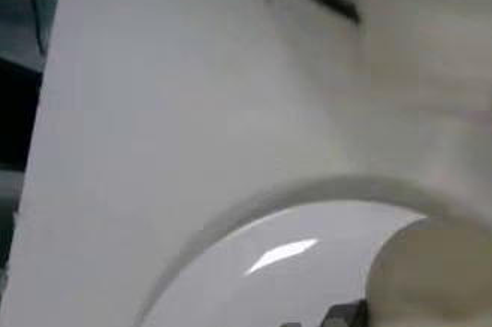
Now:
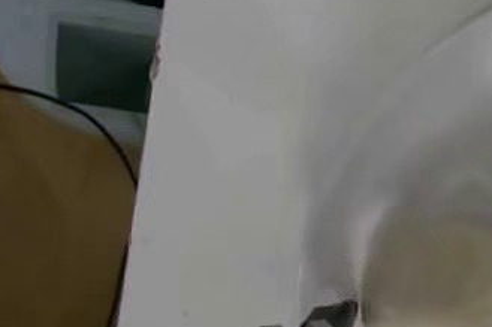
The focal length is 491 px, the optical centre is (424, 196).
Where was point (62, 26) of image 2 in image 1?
out of view
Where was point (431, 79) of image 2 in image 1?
[198, 274]
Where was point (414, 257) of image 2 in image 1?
out of view
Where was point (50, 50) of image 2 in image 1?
out of view
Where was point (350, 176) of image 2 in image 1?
out of view
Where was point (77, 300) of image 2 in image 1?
out of view
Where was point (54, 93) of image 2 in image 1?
out of view
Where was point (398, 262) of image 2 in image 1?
out of view
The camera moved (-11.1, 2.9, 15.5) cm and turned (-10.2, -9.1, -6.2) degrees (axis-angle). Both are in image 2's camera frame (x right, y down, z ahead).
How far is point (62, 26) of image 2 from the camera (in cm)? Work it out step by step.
In image 1: out of view, so can't triangulate
Depth ≈ 75.9 cm
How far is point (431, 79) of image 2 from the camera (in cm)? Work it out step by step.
In image 1: (198, 274)
Lens distortion: small
With the camera's turn undone = (198, 274) rotated by (10.2, 9.1, 6.2) degrees = (286, 165)
Shift in x = 286 − 431 = -145 px
Pixels from centre = 286 − 424 = -138 px
Depth = (focal length × move right − pixels from centre × move ahead) / shift = (491 × (-11.1) − (-138) × 15.5) / (-145) = (-5450.1 − (-2139)) / (-145) = -3311.1 / (-145) = 22.8 cm
